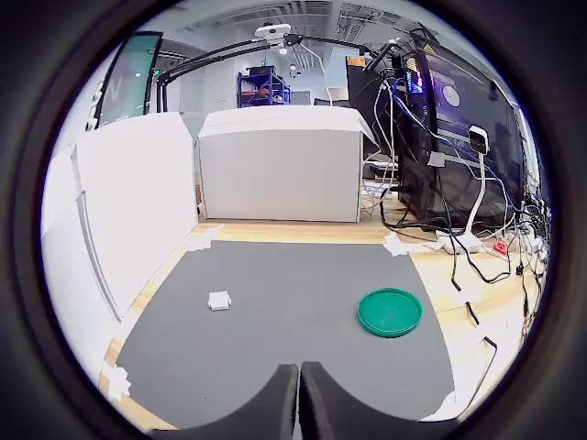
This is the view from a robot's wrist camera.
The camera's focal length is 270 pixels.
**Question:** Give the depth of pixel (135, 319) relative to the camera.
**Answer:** 25.8 centimetres.

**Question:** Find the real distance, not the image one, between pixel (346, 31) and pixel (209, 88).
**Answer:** 291.1 centimetres.

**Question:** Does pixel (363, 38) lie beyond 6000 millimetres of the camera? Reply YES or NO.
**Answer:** NO.

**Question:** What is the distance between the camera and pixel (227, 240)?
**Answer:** 47.6 centimetres.

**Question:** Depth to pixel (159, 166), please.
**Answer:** 37.6 centimetres.

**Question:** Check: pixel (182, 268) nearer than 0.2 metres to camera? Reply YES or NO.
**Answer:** NO.

